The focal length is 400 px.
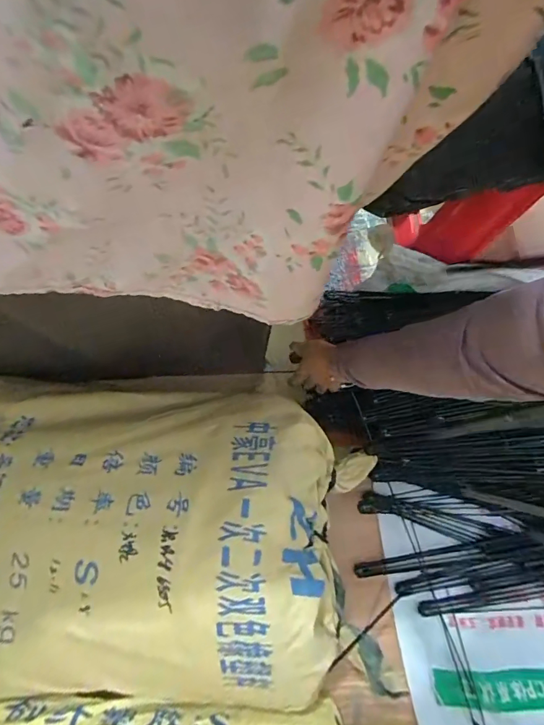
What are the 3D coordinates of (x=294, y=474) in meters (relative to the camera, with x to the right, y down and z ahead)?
(0.029, 0.146, 0.570)

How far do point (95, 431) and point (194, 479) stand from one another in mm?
188

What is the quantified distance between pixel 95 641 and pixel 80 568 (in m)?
0.09

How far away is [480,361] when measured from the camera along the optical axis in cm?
30.1

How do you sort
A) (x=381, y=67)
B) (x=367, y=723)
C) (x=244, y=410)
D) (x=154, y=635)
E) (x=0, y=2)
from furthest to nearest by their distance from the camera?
(x=367, y=723), (x=244, y=410), (x=154, y=635), (x=381, y=67), (x=0, y=2)

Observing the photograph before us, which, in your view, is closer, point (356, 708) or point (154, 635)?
point (154, 635)

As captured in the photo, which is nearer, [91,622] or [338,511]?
[91,622]

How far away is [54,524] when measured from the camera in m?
0.56

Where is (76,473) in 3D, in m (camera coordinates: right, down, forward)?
(-0.281, 0.150, 0.584)

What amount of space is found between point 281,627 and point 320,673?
3.47 inches

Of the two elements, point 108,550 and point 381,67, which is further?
point 108,550

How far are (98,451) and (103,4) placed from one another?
601mm

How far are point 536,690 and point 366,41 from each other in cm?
100.2

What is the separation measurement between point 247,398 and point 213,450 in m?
0.12

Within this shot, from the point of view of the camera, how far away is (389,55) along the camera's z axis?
0.315 feet

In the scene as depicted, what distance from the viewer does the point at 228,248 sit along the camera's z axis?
0.632 feet

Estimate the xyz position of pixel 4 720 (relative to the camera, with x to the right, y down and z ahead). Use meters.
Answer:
(-0.377, 0.489, 0.617)

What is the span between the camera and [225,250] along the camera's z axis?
19.5 cm

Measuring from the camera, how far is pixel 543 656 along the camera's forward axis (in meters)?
0.77

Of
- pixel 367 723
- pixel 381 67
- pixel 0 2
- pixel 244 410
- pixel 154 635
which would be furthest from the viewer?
pixel 367 723

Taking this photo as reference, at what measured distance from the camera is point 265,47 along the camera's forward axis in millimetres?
90

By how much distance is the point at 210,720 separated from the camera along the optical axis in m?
0.63

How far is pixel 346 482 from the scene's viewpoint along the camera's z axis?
65.4 centimetres
